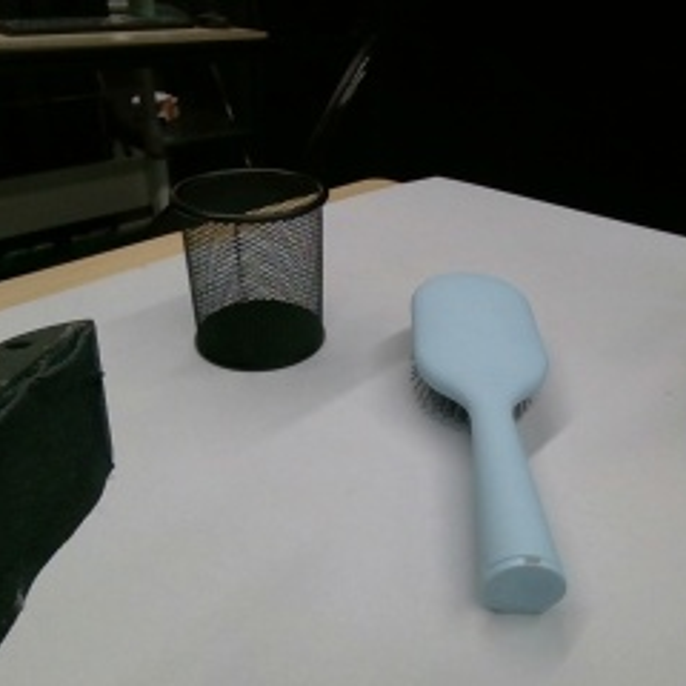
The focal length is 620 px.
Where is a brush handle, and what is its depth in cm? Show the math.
Position in the image: (521, 578)
Opposite edges: (476, 515), (541, 509)
Size in pixels = sqrt((541 - 476)^2 + (515 - 509)^2) = 65 px
True size ≈ 2.5 cm
Distance = focal length * true size / size in pixels = 620 * 2.5 / 65 = 23.8 cm
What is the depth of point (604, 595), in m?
0.240
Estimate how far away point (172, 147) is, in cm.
193.4
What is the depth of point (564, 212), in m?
0.650
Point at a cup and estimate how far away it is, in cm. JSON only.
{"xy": [250, 230], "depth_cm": 32.3}
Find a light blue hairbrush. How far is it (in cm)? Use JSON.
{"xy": [481, 350], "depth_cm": 32.6}
